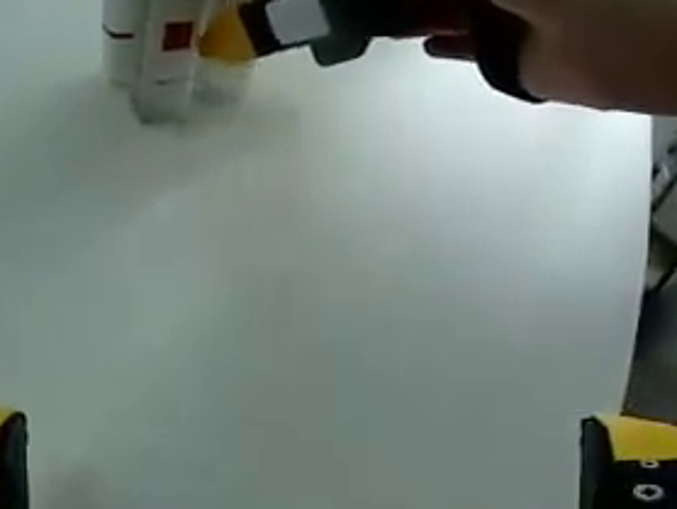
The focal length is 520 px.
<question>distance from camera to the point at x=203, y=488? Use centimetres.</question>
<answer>14.4</answer>
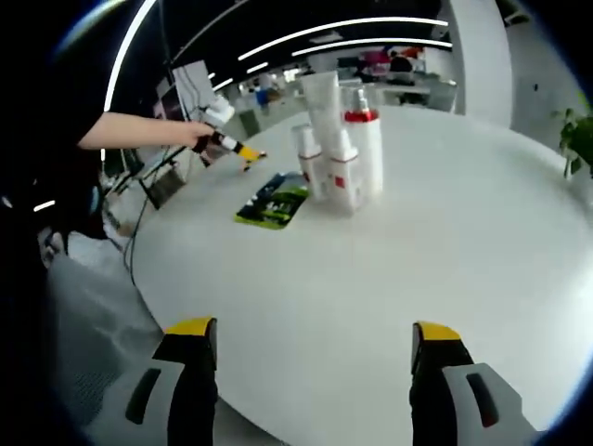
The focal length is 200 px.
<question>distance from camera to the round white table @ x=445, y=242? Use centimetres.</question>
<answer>18.0</answer>
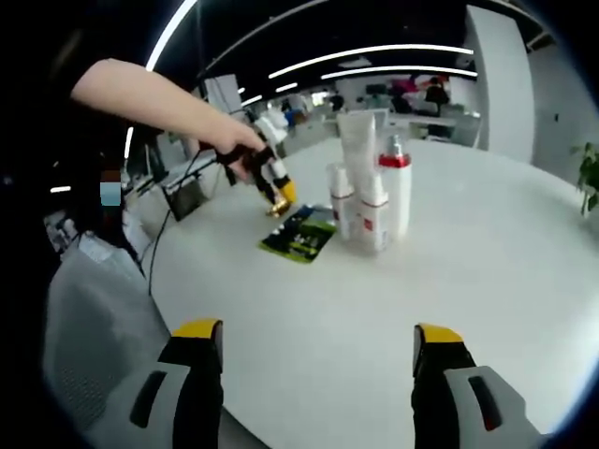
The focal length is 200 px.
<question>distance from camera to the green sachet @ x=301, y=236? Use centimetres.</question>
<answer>33.8</answer>
